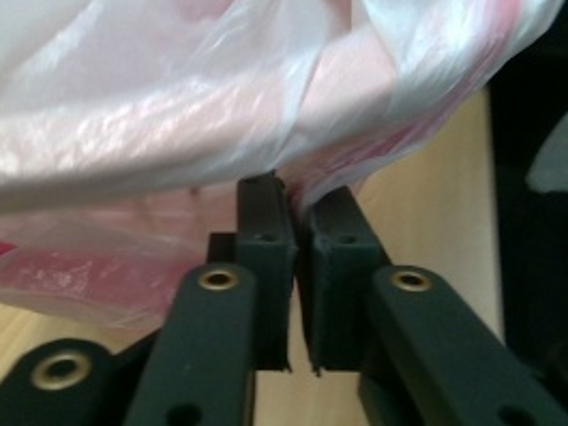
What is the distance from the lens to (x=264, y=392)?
288mm

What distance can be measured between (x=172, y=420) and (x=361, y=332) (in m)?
0.044

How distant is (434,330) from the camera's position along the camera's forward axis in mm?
67

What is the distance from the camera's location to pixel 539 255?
365mm

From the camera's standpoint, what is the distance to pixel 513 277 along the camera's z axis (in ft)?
1.170

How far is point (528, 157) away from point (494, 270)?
26.6cm

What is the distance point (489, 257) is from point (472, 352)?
1.011 ft

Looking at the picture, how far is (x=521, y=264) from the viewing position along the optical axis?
36.2 cm

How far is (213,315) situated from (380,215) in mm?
303

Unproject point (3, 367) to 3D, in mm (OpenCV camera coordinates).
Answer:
(-182, 100, 288)

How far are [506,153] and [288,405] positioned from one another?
40.1cm

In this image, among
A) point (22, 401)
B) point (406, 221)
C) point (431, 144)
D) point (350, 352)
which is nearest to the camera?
point (22, 401)

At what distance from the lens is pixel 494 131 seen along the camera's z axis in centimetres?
51.6

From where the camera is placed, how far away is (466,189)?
376mm

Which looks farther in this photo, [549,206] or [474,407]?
[549,206]

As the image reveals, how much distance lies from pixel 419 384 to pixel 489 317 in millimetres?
289

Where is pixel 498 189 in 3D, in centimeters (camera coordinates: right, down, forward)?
(19.9, -2.2, 44.5)

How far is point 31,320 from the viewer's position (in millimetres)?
305

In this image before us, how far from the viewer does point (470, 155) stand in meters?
0.394

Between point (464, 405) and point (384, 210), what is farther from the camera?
point (384, 210)

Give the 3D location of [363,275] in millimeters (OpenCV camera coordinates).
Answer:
(14, 11, 86)

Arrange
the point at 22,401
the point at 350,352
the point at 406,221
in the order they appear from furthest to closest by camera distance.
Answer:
1. the point at 406,221
2. the point at 350,352
3. the point at 22,401

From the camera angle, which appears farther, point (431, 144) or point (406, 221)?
point (431, 144)
